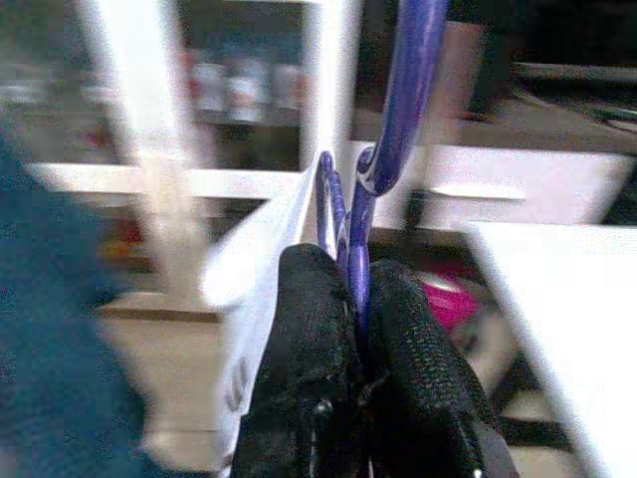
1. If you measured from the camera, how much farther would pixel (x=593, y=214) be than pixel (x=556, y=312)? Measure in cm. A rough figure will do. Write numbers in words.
Sixty-five centimetres
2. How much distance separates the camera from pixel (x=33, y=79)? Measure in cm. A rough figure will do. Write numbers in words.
Eighty-three centimetres
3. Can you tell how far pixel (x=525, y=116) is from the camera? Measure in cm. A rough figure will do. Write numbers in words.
Eighty-five centimetres
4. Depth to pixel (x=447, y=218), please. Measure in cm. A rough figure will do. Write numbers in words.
Ninety-two centimetres
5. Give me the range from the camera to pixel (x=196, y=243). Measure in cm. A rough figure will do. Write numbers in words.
Ninety-five centimetres
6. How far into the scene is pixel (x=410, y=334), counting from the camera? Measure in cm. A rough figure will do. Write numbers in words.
Seven centimetres
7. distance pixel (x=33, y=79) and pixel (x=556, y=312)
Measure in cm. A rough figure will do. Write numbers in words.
One hundred one centimetres
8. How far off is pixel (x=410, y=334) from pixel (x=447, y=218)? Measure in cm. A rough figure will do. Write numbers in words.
Ninety centimetres
